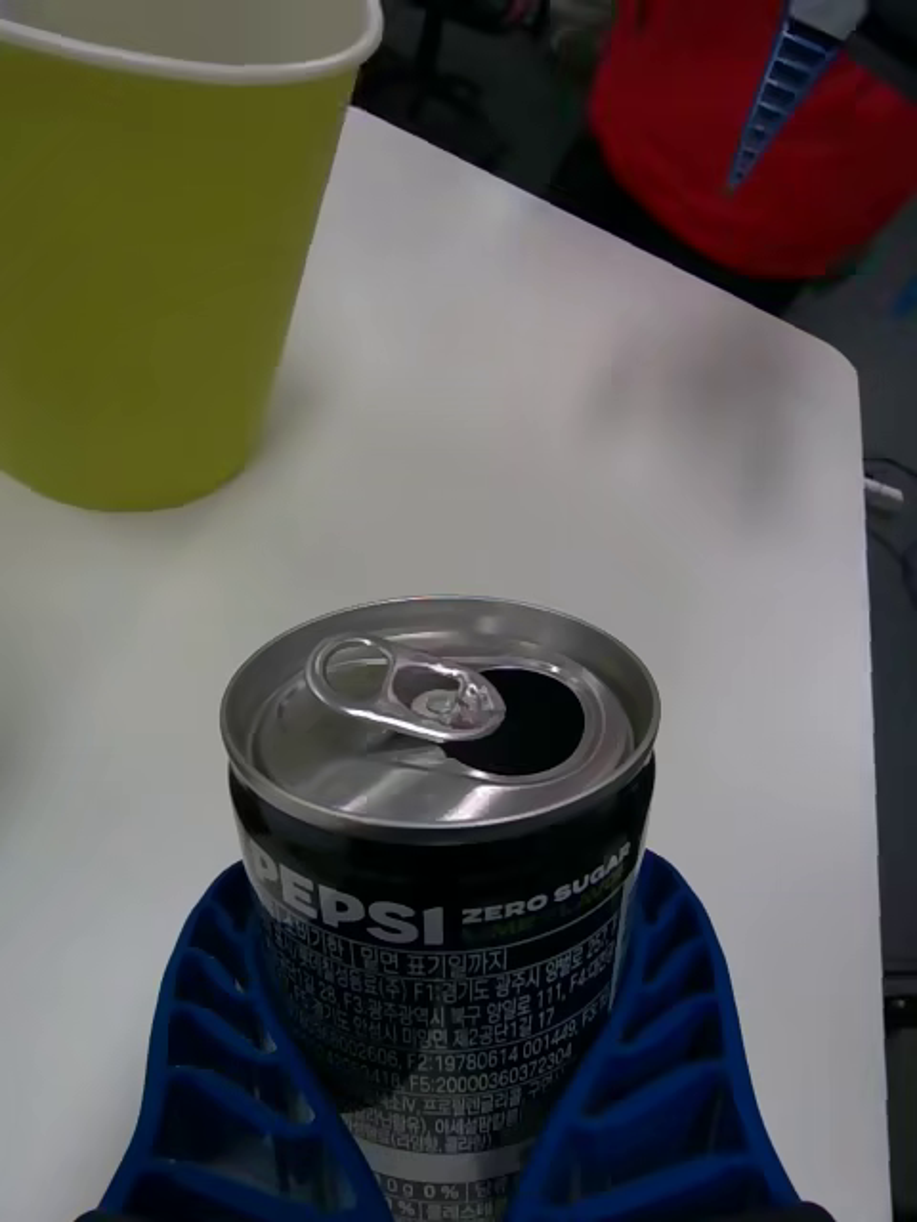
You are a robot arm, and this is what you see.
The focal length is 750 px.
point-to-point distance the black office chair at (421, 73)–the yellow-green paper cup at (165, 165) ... 281.1cm.
